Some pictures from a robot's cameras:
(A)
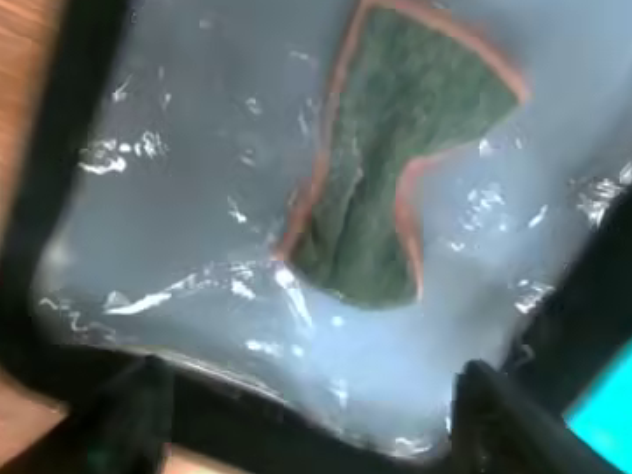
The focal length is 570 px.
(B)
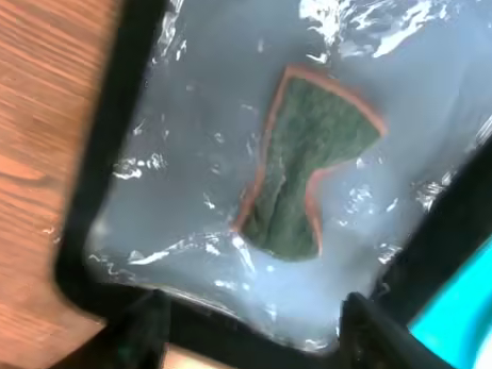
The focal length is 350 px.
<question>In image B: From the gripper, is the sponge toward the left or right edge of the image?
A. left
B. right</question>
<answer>B</answer>
